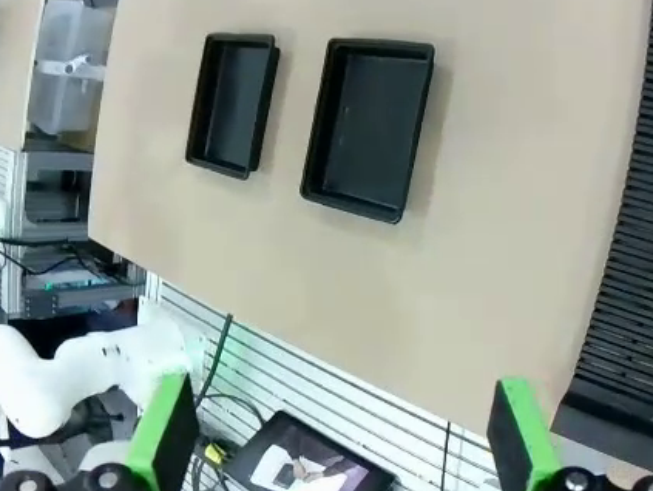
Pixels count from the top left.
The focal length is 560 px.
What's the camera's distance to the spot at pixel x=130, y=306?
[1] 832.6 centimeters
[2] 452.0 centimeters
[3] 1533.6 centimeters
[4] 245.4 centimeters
4
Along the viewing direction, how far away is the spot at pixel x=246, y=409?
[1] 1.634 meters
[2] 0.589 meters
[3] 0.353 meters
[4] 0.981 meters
4
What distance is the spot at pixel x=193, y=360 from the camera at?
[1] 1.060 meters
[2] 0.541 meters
1
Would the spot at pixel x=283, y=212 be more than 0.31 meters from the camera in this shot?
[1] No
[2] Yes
2
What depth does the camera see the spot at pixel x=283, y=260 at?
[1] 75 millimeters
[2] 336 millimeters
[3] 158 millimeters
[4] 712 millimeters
4
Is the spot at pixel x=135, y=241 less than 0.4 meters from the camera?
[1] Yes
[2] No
2
